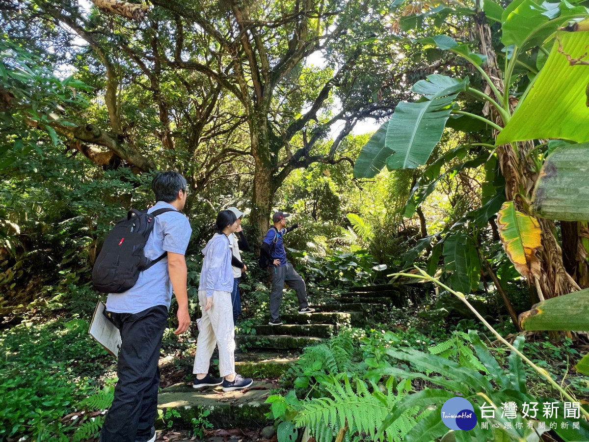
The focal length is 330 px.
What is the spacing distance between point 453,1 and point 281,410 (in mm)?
4570

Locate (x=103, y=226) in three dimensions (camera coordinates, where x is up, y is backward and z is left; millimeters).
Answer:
(-86, -4977, 2921)

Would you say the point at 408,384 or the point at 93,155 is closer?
the point at 408,384

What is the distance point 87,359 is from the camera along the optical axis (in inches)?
184

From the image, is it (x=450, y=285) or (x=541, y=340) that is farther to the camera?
(x=450, y=285)

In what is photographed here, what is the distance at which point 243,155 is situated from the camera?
10.7 metres

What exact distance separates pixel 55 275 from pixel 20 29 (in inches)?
234

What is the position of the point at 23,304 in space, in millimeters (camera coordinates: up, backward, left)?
(-1781, -6973, 5806)

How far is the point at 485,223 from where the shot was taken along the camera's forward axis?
151 inches

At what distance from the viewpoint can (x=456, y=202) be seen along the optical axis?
7250 millimetres

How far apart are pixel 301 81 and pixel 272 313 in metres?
7.06

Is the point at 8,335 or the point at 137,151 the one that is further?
the point at 137,151

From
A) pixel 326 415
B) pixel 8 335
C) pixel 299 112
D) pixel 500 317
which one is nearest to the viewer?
pixel 326 415

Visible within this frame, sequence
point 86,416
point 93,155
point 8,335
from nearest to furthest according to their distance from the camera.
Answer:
1. point 86,416
2. point 8,335
3. point 93,155

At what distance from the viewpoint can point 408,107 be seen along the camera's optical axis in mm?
2828

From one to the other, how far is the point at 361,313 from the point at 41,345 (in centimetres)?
480

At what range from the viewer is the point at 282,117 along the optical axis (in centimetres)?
907

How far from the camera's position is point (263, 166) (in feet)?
25.2

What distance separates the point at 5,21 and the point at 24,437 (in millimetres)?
4600

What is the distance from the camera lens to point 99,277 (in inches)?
80.5

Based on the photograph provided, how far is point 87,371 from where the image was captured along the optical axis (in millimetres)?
4352

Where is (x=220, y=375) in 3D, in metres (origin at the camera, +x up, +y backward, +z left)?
(-1.53, -3.22, 0.74)

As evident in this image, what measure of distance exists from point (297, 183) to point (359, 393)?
1173cm
